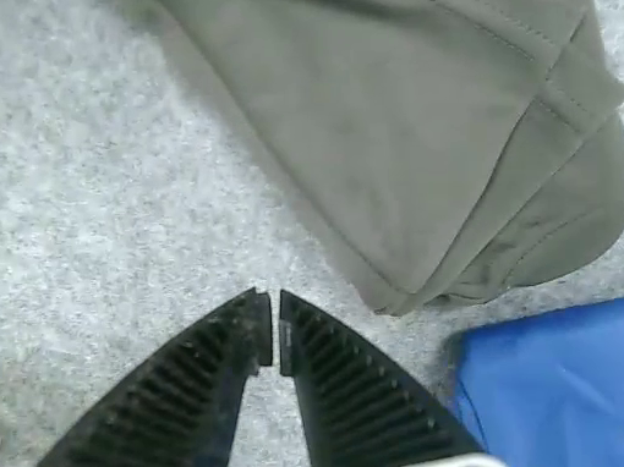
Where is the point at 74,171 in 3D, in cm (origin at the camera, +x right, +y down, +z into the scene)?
(-8.2, -2.1, 19.0)

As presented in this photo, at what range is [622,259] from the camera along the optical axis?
227 millimetres

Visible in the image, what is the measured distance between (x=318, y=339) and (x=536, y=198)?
12.6 centimetres

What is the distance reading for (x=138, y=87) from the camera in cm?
18.1

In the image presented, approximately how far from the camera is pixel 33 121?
0.18 meters

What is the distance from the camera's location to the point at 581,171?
0.21 metres

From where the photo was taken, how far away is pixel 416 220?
20.5 cm

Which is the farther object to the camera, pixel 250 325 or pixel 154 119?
pixel 154 119

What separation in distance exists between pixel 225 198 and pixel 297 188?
0.03m

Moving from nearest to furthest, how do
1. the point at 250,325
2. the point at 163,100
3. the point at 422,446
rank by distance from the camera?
the point at 422,446
the point at 250,325
the point at 163,100

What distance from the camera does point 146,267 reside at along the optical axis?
207 mm

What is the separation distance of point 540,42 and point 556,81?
15 millimetres

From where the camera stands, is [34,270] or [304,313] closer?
[304,313]

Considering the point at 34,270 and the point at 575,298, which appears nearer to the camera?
the point at 34,270

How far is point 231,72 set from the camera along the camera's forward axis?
182mm

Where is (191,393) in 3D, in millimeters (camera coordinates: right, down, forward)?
(-21, 28, 98)

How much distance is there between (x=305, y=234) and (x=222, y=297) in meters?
0.04

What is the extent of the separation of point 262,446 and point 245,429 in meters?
0.01

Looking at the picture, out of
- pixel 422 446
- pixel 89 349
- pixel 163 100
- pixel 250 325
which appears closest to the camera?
pixel 422 446

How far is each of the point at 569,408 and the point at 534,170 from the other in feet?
0.33

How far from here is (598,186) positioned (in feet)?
0.69

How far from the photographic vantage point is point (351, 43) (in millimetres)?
183

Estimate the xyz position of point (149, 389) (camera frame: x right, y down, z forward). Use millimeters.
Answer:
(-29, 28, 98)
